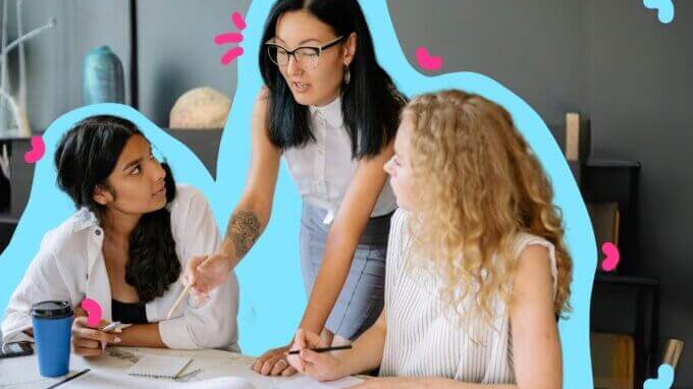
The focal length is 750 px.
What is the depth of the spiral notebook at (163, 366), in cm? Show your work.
Edges: (132, 365), (187, 367)
Actual span ≈ 11.9 cm
Apparent span = √((187 - 132)² + (367 - 365)²) = 55 px
Depth = focal length × actual span / apparent span = 750 × 11.9 / 55 = 162.3 cm
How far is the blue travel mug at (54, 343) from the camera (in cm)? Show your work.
Edges: (52, 300), (52, 378)
Actual span ≈ 16.2 cm
Apparent span = 378 - 300 = 78 px
Depth = focal length × actual span / apparent span = 750 × 16.2 / 78 = 155.8 cm
